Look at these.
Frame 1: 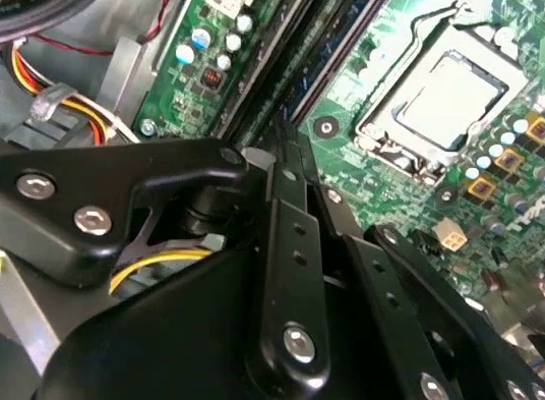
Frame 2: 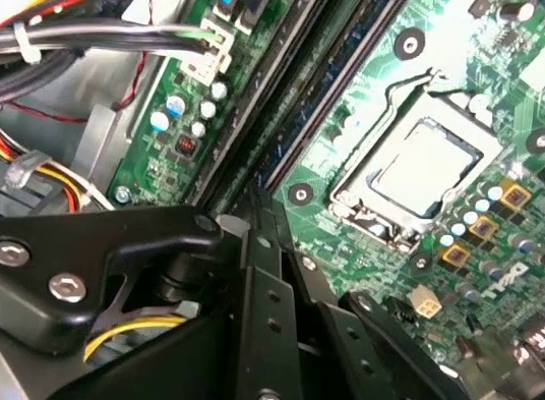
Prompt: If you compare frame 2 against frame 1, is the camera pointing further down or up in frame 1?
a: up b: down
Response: b

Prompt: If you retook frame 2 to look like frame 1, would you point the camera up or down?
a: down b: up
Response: a

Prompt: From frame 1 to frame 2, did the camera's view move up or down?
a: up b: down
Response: a

